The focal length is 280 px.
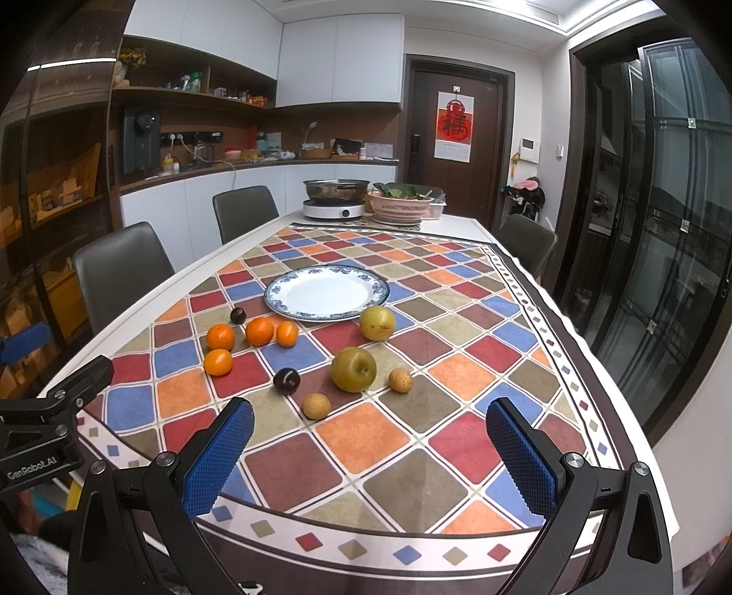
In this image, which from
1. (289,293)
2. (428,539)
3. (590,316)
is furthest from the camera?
(590,316)

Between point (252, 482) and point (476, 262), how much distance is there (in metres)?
0.698

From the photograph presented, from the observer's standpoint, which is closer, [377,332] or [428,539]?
[428,539]

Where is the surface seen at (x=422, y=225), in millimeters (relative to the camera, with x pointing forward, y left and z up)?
(1045, -203, 347)

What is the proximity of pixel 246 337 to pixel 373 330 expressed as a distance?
0.167 metres

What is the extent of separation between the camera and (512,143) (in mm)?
1885

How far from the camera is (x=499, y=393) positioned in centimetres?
30.4

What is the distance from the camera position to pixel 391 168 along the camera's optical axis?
1.950 metres

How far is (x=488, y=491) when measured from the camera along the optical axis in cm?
19.7

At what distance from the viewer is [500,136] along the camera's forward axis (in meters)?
1.979

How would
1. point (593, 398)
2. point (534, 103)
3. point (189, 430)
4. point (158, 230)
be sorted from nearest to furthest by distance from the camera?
point (189, 430) < point (593, 398) < point (158, 230) < point (534, 103)

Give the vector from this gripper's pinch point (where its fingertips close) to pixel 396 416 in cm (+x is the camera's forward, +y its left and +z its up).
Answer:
(14.5, -2.6, -6.7)

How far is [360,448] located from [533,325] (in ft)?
1.241

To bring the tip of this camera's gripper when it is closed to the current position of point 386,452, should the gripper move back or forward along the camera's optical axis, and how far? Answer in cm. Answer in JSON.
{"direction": "forward", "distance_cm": 10.7}

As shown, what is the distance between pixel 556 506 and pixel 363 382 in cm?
24.3

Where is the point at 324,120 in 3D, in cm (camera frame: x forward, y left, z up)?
(199.8, 40.1, 169.1)

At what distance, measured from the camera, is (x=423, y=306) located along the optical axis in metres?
0.478

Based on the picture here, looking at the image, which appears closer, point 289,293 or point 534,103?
point 289,293

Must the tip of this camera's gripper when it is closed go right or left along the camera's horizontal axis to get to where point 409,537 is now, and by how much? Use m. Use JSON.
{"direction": "right", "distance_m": 0.028}

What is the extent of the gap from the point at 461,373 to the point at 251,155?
2314 mm

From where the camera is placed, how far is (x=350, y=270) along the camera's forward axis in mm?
567

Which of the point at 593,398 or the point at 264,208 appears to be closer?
the point at 593,398

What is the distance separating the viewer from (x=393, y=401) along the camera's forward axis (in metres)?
0.292

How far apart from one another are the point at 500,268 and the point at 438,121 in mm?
2136

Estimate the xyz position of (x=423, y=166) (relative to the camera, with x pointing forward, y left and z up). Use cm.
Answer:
(228.9, -48.2, 135.8)

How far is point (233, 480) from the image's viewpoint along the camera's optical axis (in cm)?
19.3

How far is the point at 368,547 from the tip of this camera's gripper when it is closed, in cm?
13.7
